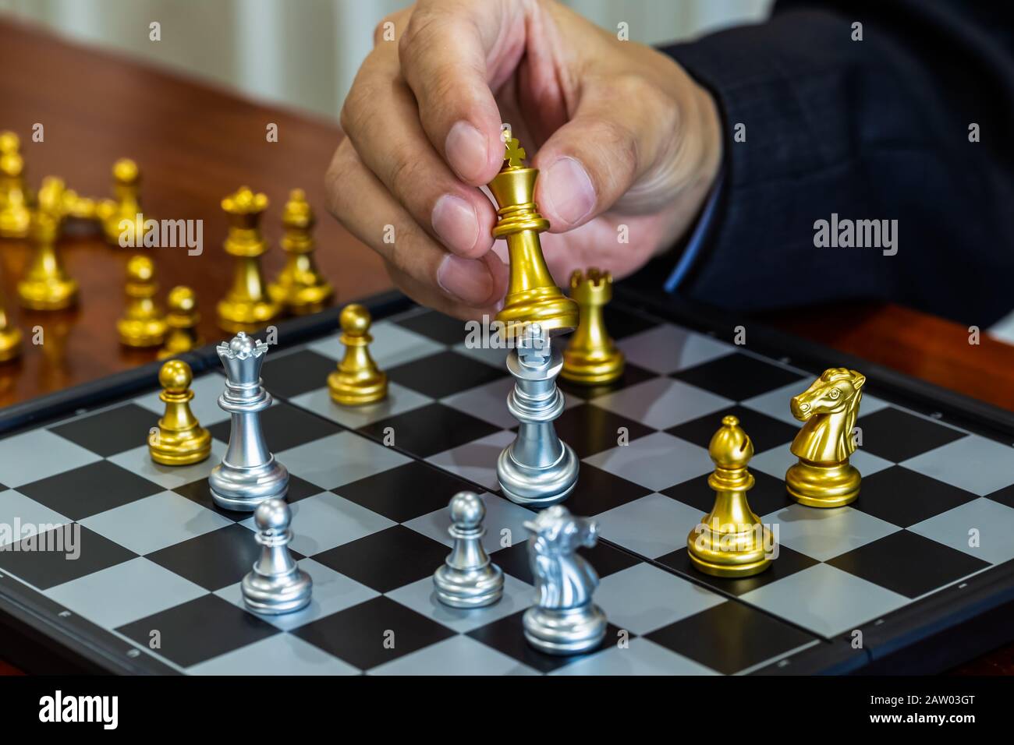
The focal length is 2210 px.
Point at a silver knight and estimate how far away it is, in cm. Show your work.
Location: (563, 585)
Edge pixels: (558, 505), (567, 654)
Size in the image = √((567 - 558)² + (654 - 505)²) = 149 px
Physical size ≈ 4.3 cm
Depth = focal length × physical size / size in the image = 2210 × 4.3 / 149 = 63.8 cm
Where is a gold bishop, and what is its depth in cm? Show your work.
Location: (731, 512)
Edge pixels: (729, 575), (731, 417)
Size in the image = √((731 - 729)² + (575 - 417)²) = 158 px
Physical size ≈ 4.8 cm
Depth = focal length × physical size / size in the image = 2210 × 4.8 / 158 = 67.1 cm
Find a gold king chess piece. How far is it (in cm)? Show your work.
Location: (526, 252)
Edge pixels: (505, 130), (550, 334)
Size in the image = √((550 - 505)² + (334 - 130)²) = 209 px
Physical size ≈ 7.0 cm
Depth = focal length × physical size / size in the image = 2210 × 7.0 / 209 = 74.0 cm
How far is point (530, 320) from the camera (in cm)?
71.4
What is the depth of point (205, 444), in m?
0.758
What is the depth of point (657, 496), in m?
0.723
